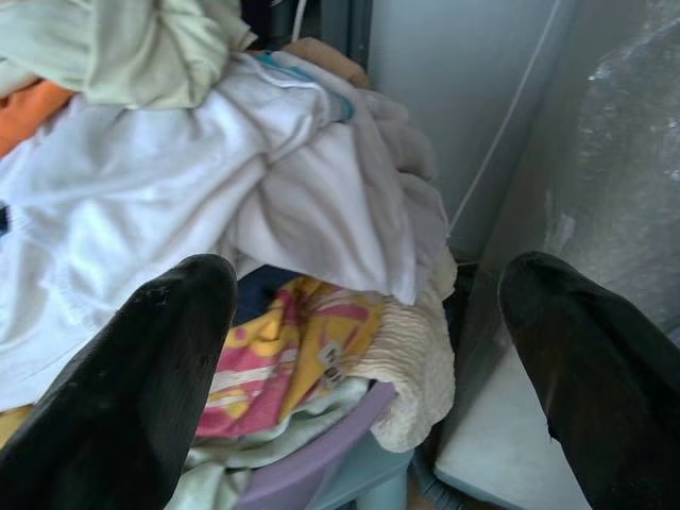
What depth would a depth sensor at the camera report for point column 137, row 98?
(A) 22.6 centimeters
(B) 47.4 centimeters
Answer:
A
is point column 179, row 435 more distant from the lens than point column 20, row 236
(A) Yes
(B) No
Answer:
B
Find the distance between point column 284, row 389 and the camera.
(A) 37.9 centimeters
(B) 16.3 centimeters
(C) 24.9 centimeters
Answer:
C
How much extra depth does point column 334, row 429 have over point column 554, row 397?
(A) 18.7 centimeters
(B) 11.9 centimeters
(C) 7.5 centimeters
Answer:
A
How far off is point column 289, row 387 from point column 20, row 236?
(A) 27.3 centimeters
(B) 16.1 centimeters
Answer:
B
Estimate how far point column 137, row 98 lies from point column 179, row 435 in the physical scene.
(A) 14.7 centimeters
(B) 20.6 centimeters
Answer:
B
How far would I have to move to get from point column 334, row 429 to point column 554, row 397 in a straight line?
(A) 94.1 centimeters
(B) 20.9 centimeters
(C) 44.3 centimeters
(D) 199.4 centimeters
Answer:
B
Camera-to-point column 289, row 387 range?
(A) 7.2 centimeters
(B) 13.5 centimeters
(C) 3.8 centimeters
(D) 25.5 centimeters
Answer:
D
